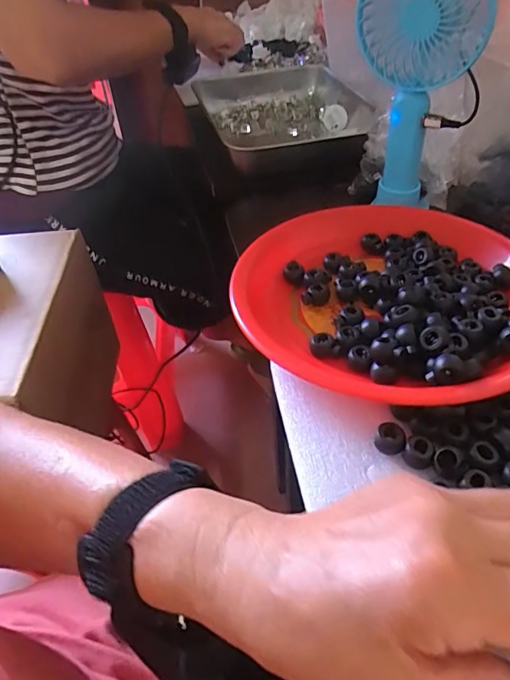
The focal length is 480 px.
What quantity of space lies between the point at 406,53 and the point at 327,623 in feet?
1.31

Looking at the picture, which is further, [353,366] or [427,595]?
[353,366]

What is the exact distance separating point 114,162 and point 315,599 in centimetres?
81.5

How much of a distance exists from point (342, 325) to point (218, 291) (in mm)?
450

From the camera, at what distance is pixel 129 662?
34.6 cm

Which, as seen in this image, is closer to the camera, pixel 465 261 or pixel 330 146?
pixel 465 261

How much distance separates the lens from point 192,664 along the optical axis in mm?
233

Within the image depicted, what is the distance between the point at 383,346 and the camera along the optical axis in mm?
300

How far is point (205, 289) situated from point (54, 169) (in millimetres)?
293

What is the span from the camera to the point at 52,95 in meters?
0.66

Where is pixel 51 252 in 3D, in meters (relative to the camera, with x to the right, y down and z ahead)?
(-0.250, -0.109, 0.593)

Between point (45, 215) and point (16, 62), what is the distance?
0.23 metres

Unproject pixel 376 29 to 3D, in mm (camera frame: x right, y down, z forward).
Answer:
(99, -255, 372)

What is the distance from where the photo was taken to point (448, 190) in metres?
0.47

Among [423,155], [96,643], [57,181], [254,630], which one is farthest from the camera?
[57,181]

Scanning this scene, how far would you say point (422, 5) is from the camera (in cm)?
33.9

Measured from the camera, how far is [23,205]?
74.5 centimetres

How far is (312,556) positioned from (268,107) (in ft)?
2.08

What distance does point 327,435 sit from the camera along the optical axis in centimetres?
29.0

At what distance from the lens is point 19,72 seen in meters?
0.61

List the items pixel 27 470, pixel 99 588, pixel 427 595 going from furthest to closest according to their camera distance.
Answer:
pixel 27 470, pixel 99 588, pixel 427 595

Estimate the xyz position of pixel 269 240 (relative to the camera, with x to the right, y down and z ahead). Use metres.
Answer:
(0.013, -0.087, 0.411)

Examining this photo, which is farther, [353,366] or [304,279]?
[304,279]
